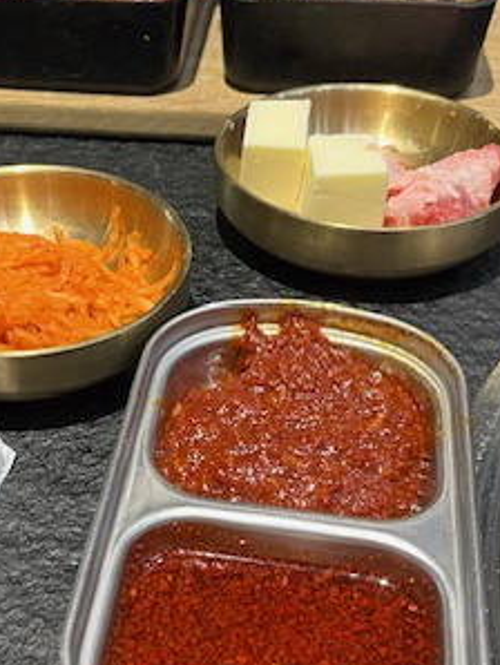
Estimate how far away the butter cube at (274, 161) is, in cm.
41.3
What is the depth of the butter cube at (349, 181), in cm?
39.7
